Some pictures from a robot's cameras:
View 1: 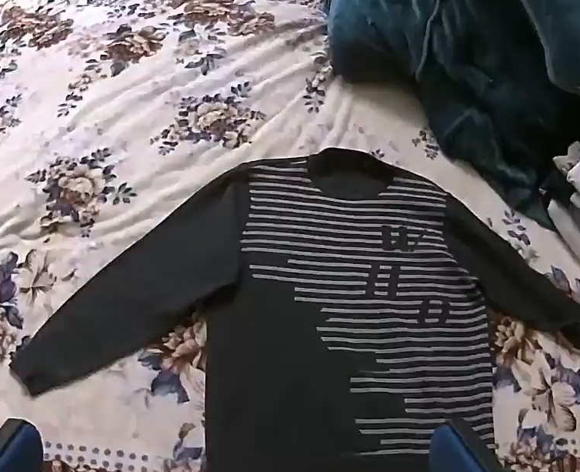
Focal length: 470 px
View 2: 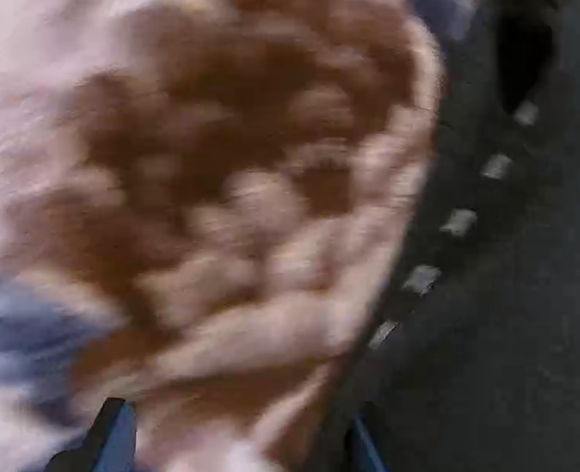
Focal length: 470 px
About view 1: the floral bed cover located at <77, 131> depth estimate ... 909 mm
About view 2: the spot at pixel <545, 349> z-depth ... 132 mm
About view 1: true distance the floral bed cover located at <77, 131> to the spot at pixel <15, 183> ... 174 mm
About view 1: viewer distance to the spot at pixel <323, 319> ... 743 mm
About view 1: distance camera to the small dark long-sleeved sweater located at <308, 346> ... 713 mm
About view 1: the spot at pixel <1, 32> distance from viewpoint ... 1128 mm
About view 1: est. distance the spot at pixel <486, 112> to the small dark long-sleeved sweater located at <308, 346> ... 634 mm
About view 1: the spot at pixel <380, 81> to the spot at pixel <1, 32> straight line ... 1093 mm
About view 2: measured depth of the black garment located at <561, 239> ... 141 mm
